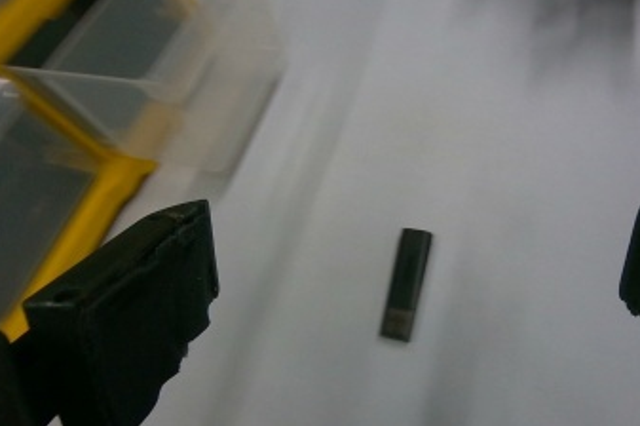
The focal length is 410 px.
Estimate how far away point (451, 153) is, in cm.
26.6
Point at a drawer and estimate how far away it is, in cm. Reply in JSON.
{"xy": [168, 78], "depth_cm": 19.6}
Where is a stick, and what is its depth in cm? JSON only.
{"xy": [407, 284], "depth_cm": 22.2}
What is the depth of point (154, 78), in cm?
19.0
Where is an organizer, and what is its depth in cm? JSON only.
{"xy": [82, 221], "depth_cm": 25.6}
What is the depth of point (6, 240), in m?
0.223
